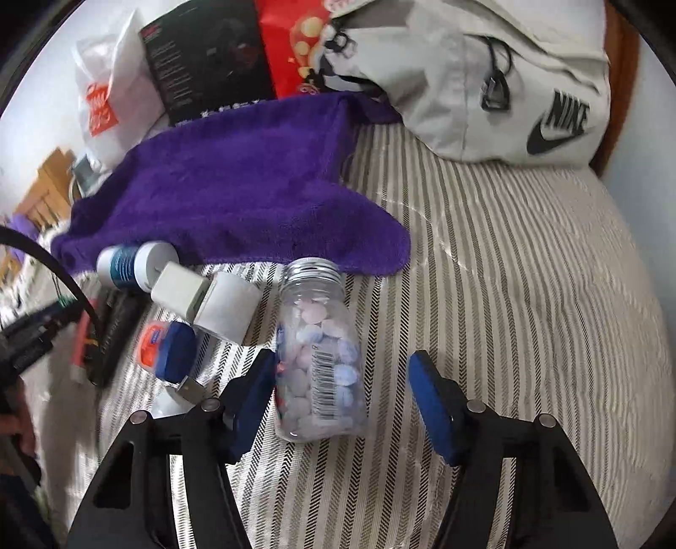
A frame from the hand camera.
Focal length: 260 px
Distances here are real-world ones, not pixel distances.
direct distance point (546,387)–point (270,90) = 436 mm.
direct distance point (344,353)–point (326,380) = 13 mm.
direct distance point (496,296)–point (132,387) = 233 mm.
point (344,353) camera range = 99 mm.
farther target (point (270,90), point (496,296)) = Point (270,90).
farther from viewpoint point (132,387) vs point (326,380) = Point (132,387).
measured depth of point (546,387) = 101 mm.
